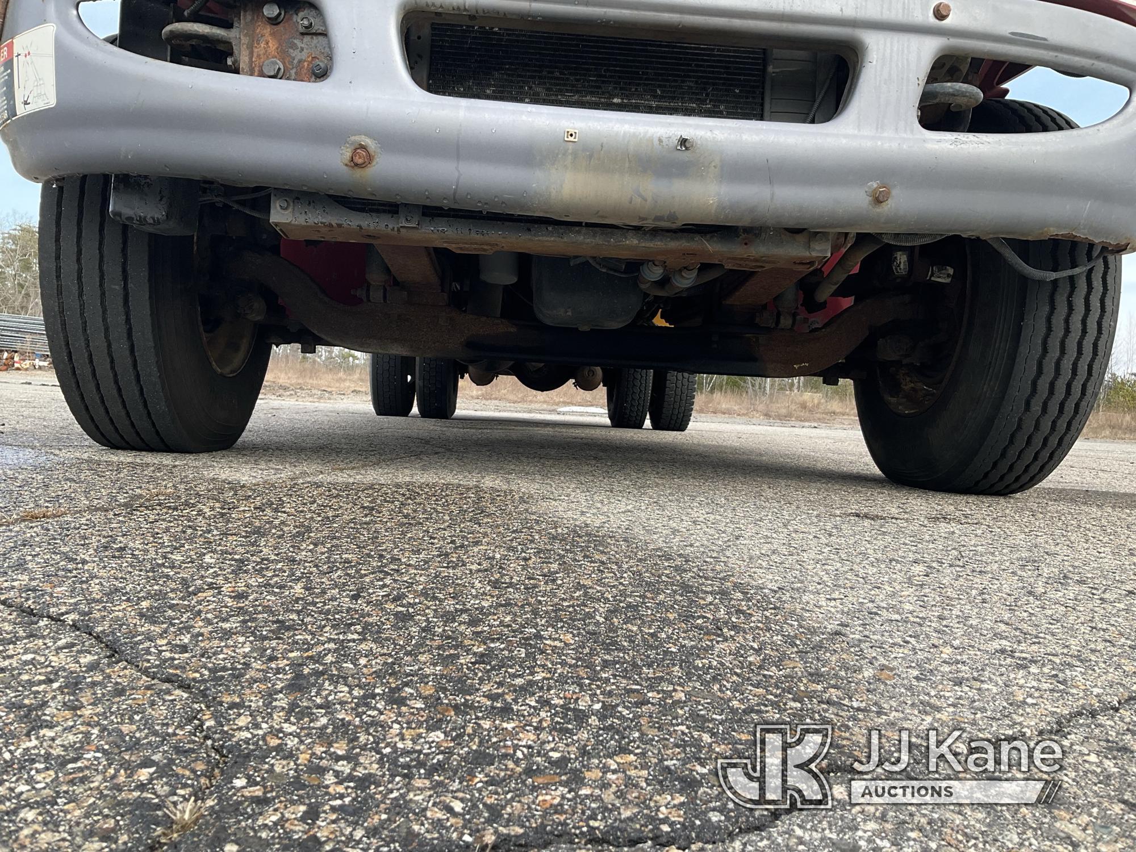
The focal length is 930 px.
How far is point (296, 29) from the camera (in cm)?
162.9
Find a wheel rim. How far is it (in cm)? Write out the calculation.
Position in the image: (942, 347)
Edges: (901, 413), (969, 252)
Size in the image = sqrt((969 - 901)^2 + (413 - 252)^2) = 175 px
True size ≈ 46.2 cm
Distance = focal length * true size / size in the image = 930 * 46.2 / 175 = 245.5 cm
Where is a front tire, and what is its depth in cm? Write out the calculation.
Position in the image: (1002, 363)
Edges: (944, 489), (1070, 121)
Size in the image = sqrt((1070 - 944)^2 + (489 - 121)^2) = 389 px
True size ≈ 92.6 cm
Distance = focal length * true size / size in the image = 930 * 92.6 / 389 = 221.4 cm
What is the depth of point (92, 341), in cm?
205.1
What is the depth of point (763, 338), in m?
2.562
